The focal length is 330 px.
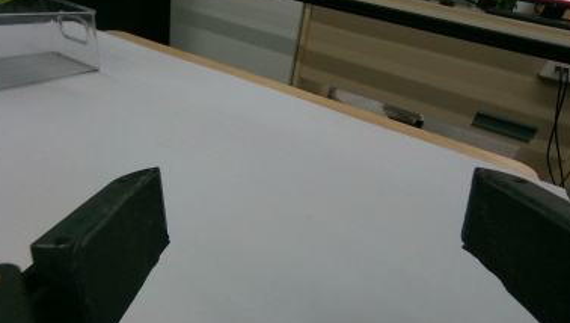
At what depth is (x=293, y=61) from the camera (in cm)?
152.7

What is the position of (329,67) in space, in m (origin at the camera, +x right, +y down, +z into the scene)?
(0.203, -0.430, 1.494)

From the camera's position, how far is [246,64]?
1.641m

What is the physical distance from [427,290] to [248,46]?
1555 millimetres

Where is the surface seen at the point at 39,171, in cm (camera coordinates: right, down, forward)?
(-18.3, 0.7, 24.2)

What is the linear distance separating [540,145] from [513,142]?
8.5cm

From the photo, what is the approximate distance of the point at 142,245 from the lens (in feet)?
0.257

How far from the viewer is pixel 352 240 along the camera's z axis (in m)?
0.234

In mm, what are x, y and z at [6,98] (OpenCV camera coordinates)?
(-282, -64, 328)

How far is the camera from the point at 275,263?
205 millimetres

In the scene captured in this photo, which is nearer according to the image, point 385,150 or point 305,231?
point 305,231

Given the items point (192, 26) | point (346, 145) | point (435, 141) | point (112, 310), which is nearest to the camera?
point (112, 310)

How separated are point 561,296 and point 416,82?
4.616 feet

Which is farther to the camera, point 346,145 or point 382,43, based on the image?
point 382,43

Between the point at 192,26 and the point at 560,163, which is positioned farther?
the point at 192,26

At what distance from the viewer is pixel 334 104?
0.521 meters

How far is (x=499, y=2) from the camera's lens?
4.689 ft

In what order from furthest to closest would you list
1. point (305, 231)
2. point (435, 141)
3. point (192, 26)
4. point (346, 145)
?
point (192, 26), point (435, 141), point (346, 145), point (305, 231)

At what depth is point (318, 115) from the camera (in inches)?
16.46

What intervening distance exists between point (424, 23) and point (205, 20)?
1.098 meters

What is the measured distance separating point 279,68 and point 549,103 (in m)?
1.077

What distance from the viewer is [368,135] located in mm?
392

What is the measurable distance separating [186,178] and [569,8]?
168.2cm
